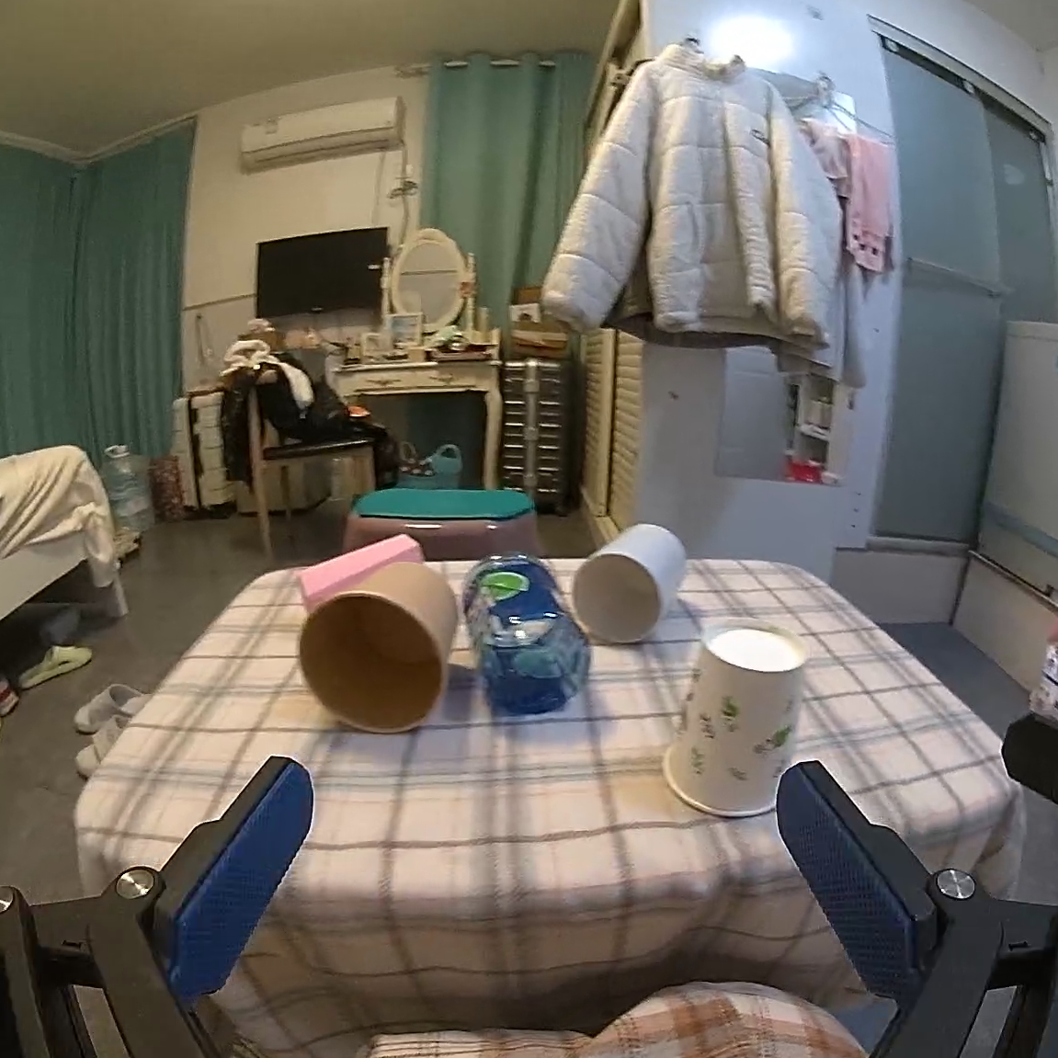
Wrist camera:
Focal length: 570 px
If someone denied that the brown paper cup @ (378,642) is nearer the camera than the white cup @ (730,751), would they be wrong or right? right
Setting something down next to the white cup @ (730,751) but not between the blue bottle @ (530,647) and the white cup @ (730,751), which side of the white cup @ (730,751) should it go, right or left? right
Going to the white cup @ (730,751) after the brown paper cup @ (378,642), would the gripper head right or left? right
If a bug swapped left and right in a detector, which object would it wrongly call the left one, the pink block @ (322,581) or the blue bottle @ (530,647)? the blue bottle
